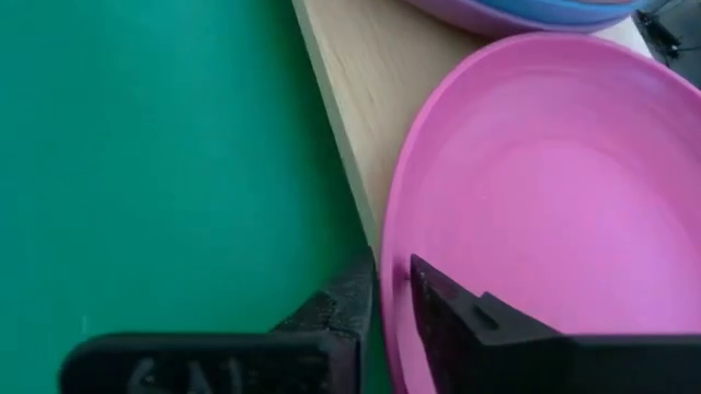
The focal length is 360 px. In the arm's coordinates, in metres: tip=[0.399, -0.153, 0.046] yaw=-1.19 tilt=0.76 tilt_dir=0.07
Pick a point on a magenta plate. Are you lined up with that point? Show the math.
Magenta plate: pixel (543, 204)
Where the gripper would land if lowered straight down: (386, 258)
Error right in the picture ≈ 0.074 m
Error up in the picture ≈ 0.028 m
Picture right, in the arm's axes = (cos(yaw), sin(yaw)) = (cos(-1.19), sin(-1.19)) = (0.372, -0.928)
Picture up, in the arm's axes = (-sin(yaw), cos(yaw)) = (0.928, 0.372)
Move = error right * picture right + error up * picture up = 0.074 * (0.372, -0.928) + 0.028 * (0.928, 0.372) = (0.054, -0.058) m
Target = tip + move = (0.399, -0.153) + (0.054, -0.058) = (0.453, -0.211) m
Length of the move = sqrt(0.054^2 + (-0.058)^2) = 0.079 m
Lined up (within 0.02 m)? 0.079 >= 0.02, so no
